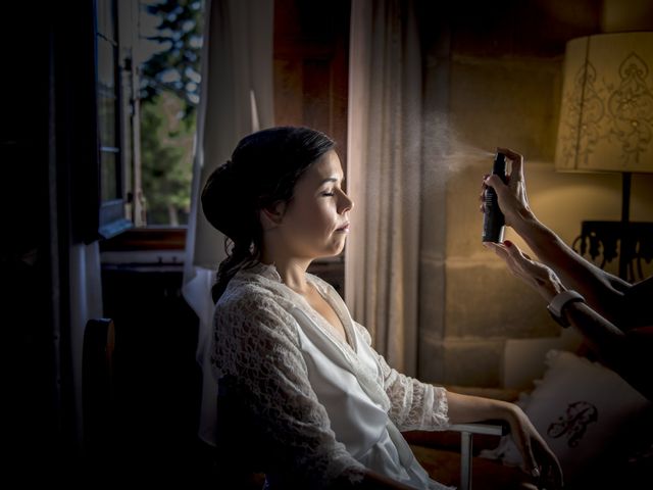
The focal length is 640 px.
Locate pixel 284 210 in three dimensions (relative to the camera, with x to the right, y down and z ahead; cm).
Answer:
(-9, -7, 135)

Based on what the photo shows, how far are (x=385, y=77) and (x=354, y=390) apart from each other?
154 cm

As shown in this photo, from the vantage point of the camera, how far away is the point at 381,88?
247cm

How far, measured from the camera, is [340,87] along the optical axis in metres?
2.75

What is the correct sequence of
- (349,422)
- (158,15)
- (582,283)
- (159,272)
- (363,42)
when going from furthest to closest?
(158,15) → (159,272) → (363,42) → (582,283) → (349,422)

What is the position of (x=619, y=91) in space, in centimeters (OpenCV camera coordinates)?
(97, -51, 213)

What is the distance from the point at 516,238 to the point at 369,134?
2.27 ft

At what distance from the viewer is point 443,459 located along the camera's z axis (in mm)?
1952

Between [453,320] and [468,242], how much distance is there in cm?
31

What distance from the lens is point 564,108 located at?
2.28 metres

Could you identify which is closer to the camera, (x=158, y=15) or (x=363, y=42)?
(x=363, y=42)

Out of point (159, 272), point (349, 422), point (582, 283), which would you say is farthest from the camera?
point (159, 272)

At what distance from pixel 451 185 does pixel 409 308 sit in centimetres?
52

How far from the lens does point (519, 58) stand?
2.46 metres

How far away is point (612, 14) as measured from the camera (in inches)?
99.0

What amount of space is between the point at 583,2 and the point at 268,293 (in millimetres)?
1982

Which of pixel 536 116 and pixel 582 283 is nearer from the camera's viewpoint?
pixel 582 283

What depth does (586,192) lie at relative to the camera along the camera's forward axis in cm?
258

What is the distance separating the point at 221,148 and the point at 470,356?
128 centimetres

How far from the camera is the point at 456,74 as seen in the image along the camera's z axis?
2424mm

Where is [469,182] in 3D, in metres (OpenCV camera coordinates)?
(0.55, -0.24, 2.48)

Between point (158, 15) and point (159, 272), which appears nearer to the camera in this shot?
point (159, 272)

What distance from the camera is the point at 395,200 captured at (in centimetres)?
250
